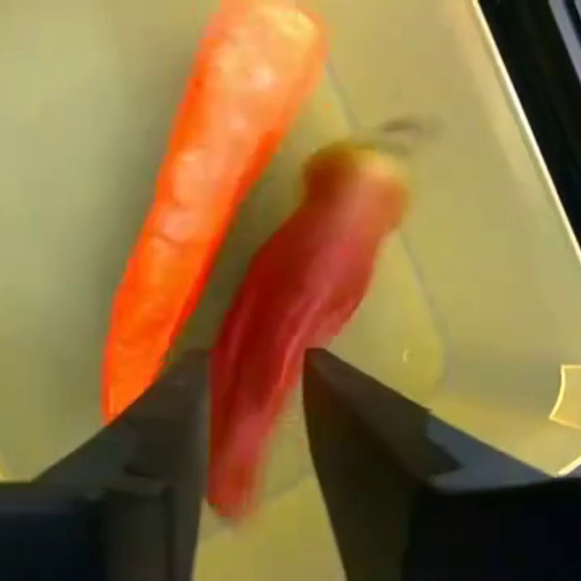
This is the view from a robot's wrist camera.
how far do the fingers have to go forward to get to the carrot at x=262, y=50
(in centimetres) No need to be exact. 8 centimetres
Looking at the gripper, is the red pepper at x=305, y=284 off to its left or its right? Right
Advance the TCP 3 centimetres along its approach direction: would it remain short of the red pepper at x=305, y=284? Write 1 for yes and 0 for no. 1
